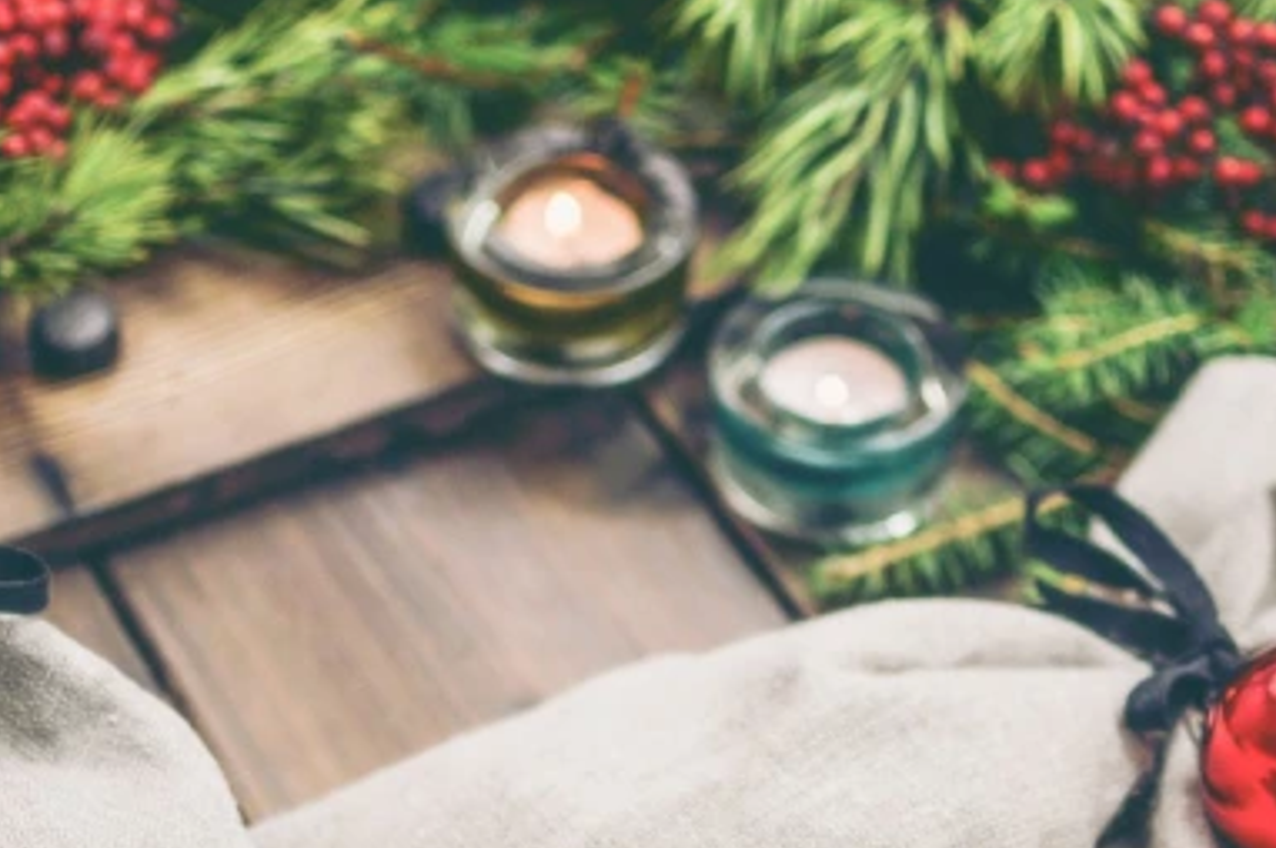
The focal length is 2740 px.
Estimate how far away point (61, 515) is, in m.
0.625
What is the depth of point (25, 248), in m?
0.632
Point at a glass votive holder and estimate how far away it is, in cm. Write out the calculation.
Position in the image: (836, 412)
Edges: (789, 535), (880, 288)
Apparent span = √((880 - 789)² + (535 - 288)²) = 263 px
True span ≈ 6.1 cm
Distance = focal length · true span / apparent span = 2740 · 6.1 / 263 = 63.6 cm
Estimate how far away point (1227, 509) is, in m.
0.571
